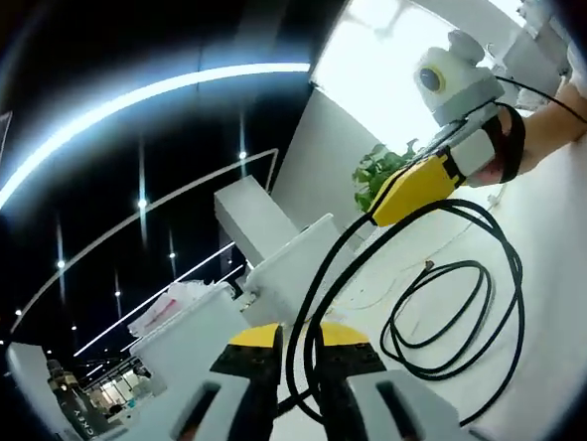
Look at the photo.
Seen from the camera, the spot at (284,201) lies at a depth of 4.6 meters.
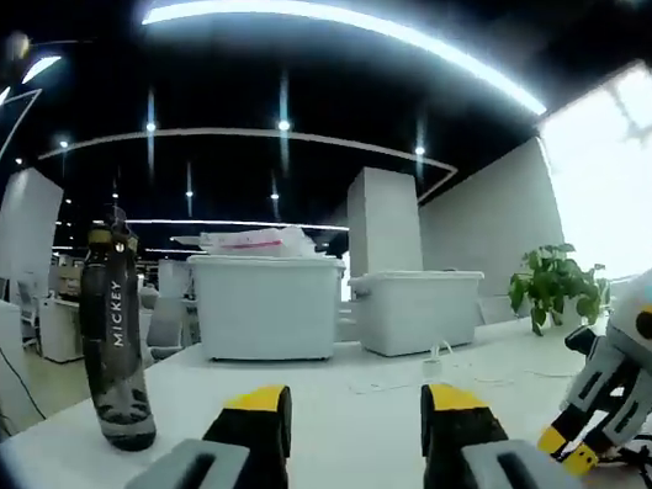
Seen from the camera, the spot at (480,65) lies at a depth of 1.4 meters.
